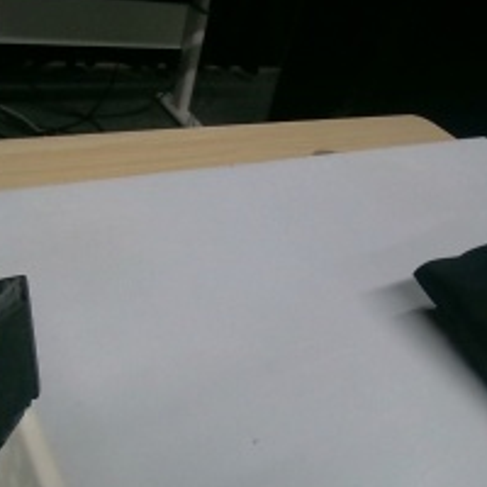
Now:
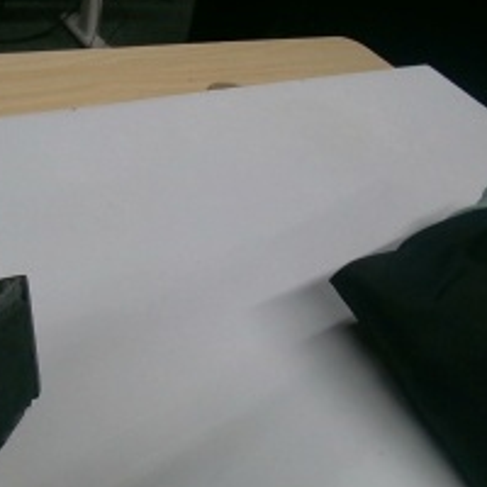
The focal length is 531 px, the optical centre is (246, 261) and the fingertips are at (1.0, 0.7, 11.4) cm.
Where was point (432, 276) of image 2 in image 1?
[484, 270]
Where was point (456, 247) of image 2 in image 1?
out of view
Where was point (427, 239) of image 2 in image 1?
[481, 251]
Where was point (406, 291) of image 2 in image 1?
[466, 279]
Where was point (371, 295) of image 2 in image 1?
[442, 281]
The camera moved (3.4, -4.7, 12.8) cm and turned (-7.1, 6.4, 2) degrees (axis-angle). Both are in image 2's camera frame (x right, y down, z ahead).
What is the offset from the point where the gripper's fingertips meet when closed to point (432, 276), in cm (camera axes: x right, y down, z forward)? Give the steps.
Match in image 1: (484, 270)
Lens distortion: small
Without the rotation = (484, 270) rotated by (7.1, -6.4, -2) degrees = (416, 198)
Disparity in y = 198 - 276 = -78 px
Pixels from centre = 198 - 261 = -63 px
Depth = (focal length * move down - pixels from centre * move ahead) / disparity = (531 * (-4.7) - (-63) * 12.8) / (-78) = (-2495.7 - (-806.4)) / (-78) = -1689.3 / (-78) = 21.7 cm
Right of the camera = (x - centre x) * depth / focal length = (432 - 246) * 21.7 / 531 = 7.6 cm
Down from the camera = (y - centre y) * depth / focal length = (276 - 261) * 21.7 / 531 = 0.6 cm
Offset = (right, down, depth) - fingertips = (7.6, 0.6, 21.7) - (1.0, 0.7, 11.4) = (6.6, -0.1, 10.3) cm
Between the fingers? no
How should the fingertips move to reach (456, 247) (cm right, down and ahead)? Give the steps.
Match in image 1: out of view, so can't triangulate
Depth ≈ 24.4 cm
Right of the camera = (x - centre x) * depth / focal length = (456 - 246) * 24.4 / 531 = 9.6 cm
Down from the camera = (y - centre y) * depth / focal length = (247 - 261) * 24.4 / 531 = -0.6 cm
Offset = (right, down, depth) - fingertips = (9.6, -0.6, 24.4) - (1.0, 0.7, 11.4) = (8.6, -1.3, 13.0) cm
Between the fingers? no
